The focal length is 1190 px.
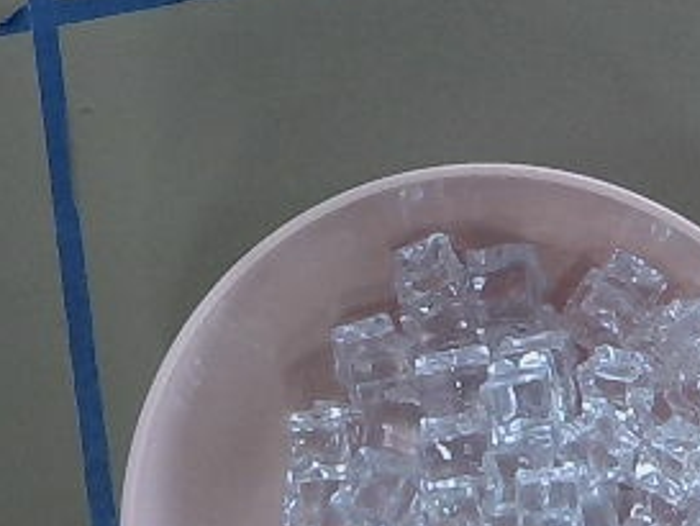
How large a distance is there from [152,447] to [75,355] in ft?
0.38

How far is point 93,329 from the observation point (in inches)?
17.67

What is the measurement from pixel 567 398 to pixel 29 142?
0.22 metres

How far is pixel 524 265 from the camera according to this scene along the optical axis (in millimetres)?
381

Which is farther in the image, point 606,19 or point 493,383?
point 606,19

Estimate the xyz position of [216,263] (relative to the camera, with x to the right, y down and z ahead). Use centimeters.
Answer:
(-4.8, 0.0, 43.9)

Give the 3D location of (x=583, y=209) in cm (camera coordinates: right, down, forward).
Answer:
(6.6, -1.5, 33.4)

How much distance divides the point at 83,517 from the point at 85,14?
0.18 m

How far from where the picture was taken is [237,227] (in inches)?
17.21

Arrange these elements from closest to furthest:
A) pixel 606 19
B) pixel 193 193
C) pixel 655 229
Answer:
pixel 655 229 < pixel 606 19 < pixel 193 193

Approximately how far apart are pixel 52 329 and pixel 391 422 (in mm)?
140

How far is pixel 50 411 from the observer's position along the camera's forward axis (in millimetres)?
453

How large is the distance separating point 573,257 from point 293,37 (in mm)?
134

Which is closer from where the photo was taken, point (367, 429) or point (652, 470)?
point (652, 470)

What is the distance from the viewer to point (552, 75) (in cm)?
41.3

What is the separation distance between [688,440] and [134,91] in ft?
0.77

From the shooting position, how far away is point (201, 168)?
0.44 meters

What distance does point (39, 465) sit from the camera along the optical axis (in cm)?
45.4

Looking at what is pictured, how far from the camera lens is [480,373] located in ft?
1.24

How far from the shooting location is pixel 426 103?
1.385 feet

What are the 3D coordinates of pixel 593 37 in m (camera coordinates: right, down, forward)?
(0.086, -0.080, 0.410)

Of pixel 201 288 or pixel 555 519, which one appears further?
pixel 201 288

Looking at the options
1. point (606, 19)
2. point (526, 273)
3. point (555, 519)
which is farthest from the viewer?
point (606, 19)
